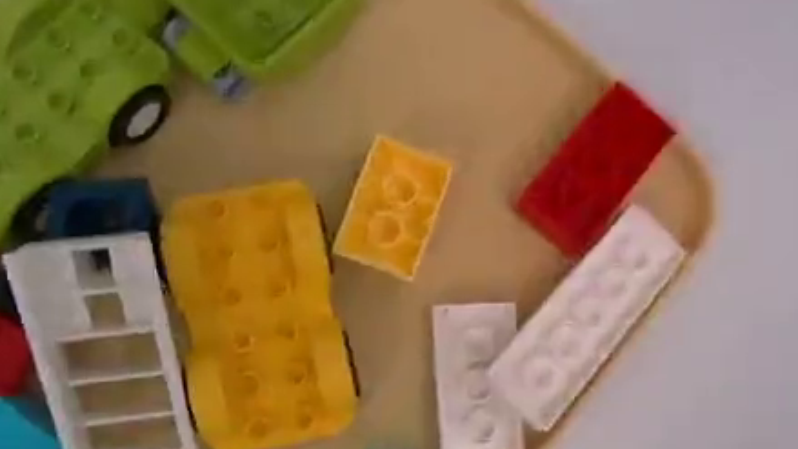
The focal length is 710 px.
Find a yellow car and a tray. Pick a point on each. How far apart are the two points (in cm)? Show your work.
Yellow car: pixel (260, 313), depth ≈ 25.7 cm
Tray: pixel (457, 62), depth ≈ 29.7 cm
Offset across the image ≈ 12.8 cm
Depth offset = 29.7 − 25.7 = 4.0 cm
Straight-line distance = √(offset across the image² + depth offset²) = √(12.8² + 4.0²) = 13.4 cm
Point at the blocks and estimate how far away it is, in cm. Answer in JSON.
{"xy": [584, 313], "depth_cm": 27.9}
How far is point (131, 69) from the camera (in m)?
0.255
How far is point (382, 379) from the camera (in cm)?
28.4
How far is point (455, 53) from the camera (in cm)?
29.7
